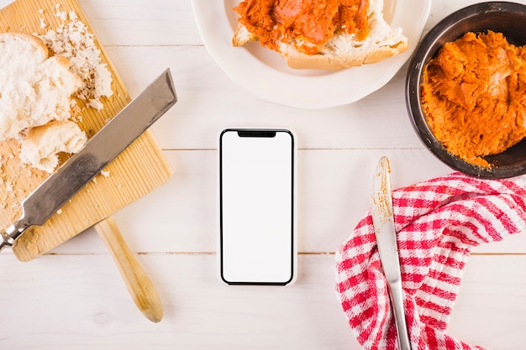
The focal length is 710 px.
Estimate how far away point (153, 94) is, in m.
0.621
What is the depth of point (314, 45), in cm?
58.7
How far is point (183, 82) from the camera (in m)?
0.654
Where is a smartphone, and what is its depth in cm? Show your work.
Position in the image: (257, 207)
Edge pixels: (257, 130), (257, 283)
Apparent span = 283 - 130 = 153 px
True span ~ 14.1 cm
Depth = focal length * true span / apparent span = 710 * 14.1 / 153 = 65.4 cm
